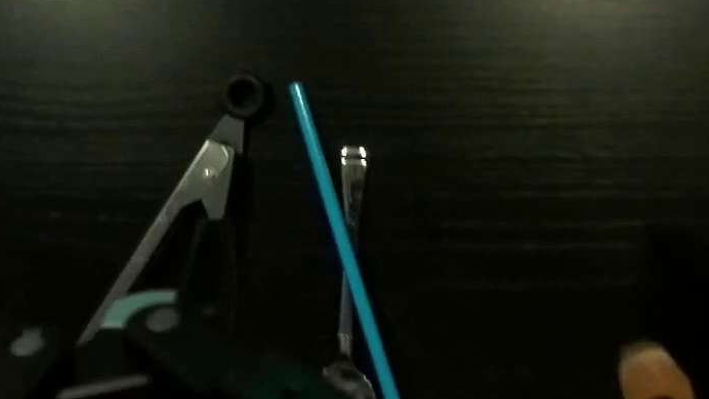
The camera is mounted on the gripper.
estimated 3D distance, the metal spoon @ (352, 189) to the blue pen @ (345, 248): 0.030 meters
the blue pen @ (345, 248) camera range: 0.361 meters
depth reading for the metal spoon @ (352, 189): 0.370 meters
